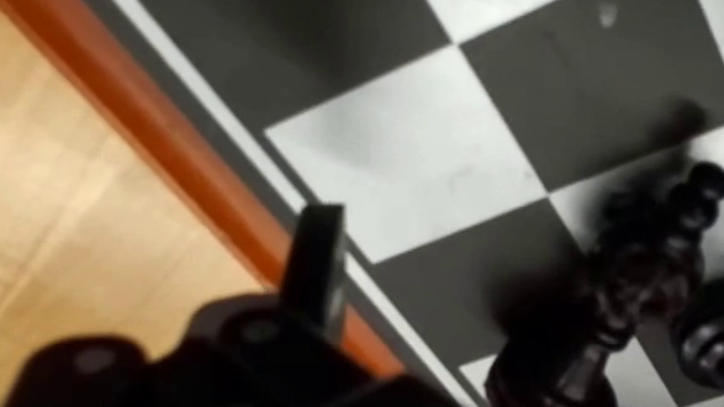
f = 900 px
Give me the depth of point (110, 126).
Around 0.177 m.
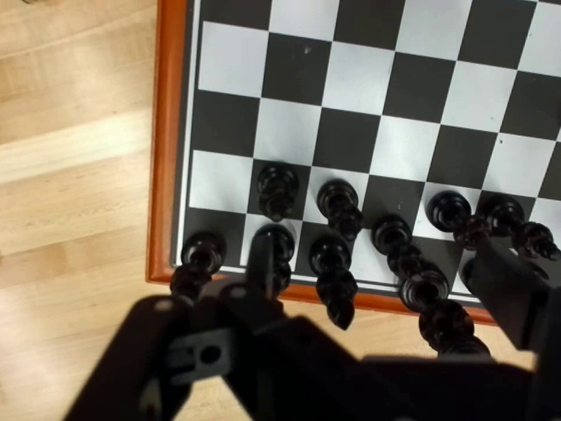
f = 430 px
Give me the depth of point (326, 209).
Around 0.279 m.
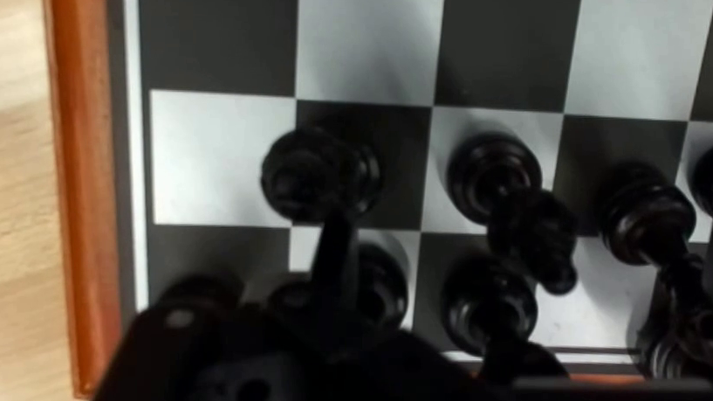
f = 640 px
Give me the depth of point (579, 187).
Around 0.191 m.
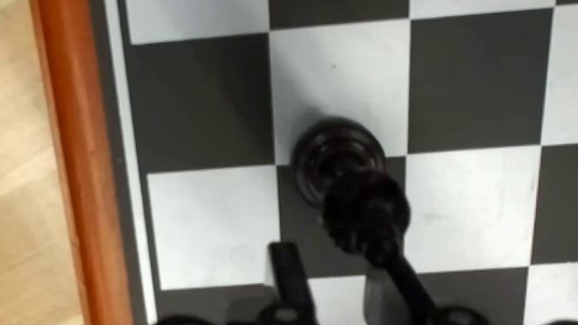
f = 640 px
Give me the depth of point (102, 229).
Around 0.207 m.
